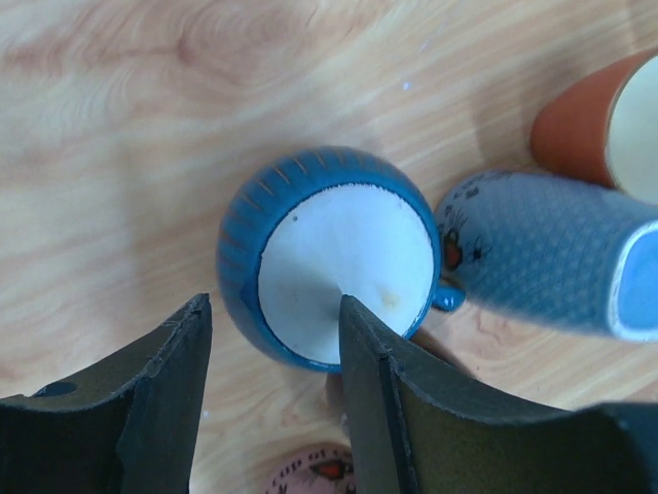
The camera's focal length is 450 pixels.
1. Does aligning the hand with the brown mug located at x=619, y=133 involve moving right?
Yes.
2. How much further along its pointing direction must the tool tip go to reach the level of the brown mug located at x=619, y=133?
About 0.063 m.
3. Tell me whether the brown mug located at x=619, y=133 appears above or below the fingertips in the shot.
Above.
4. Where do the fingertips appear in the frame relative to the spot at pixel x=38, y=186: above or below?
Below.
